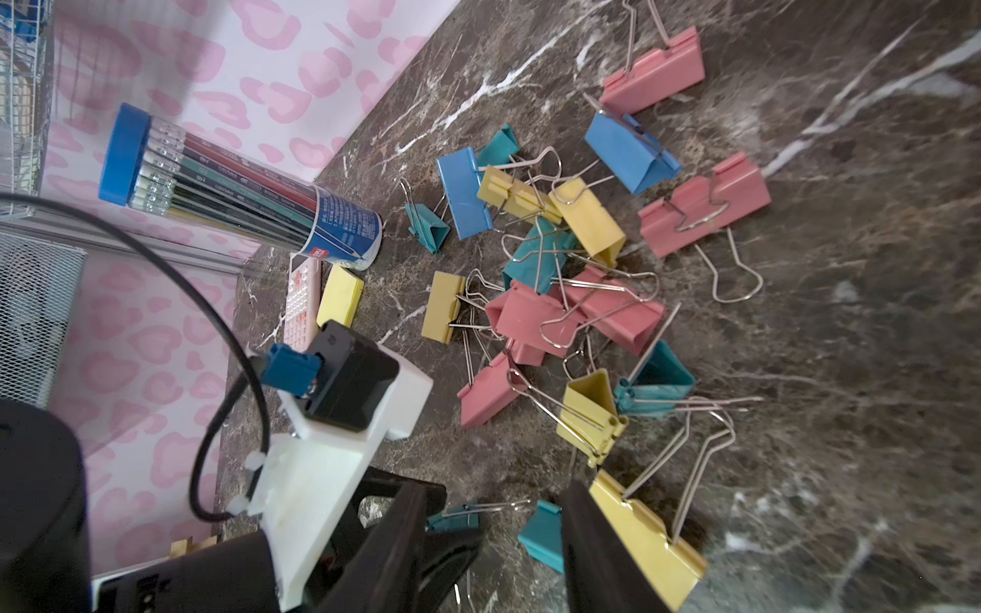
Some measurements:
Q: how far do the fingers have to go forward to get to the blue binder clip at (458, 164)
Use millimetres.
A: 179
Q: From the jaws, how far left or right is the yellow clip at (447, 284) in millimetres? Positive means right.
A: -33
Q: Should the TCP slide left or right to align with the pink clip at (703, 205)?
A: right
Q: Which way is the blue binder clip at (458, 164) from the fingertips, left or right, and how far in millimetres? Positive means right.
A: -21
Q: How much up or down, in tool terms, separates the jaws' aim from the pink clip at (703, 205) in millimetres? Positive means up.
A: 57
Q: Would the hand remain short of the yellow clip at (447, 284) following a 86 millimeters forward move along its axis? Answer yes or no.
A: yes
